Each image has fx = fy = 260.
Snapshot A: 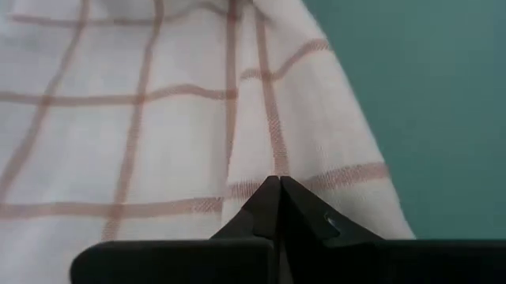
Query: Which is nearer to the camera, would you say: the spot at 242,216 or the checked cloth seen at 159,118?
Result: The spot at 242,216.
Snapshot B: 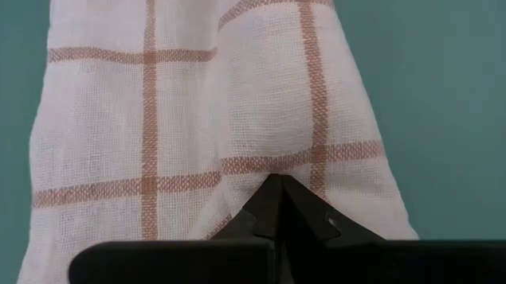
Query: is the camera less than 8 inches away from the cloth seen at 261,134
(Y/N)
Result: Y.
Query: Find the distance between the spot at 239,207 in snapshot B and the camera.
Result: It's 4.2 inches away.
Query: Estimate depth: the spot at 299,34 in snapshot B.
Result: About 4.3 inches from the camera.
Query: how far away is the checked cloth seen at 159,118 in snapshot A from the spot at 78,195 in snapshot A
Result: Around 2.2 inches.
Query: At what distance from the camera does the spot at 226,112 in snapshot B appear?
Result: 4.4 inches from the camera.
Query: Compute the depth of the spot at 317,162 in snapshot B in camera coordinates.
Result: It's about 4.3 inches away.
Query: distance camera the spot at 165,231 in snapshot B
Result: That's 4.4 inches.
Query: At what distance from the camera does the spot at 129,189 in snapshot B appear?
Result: It's about 4.5 inches away.
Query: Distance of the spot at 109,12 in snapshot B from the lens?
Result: 5.0 inches.
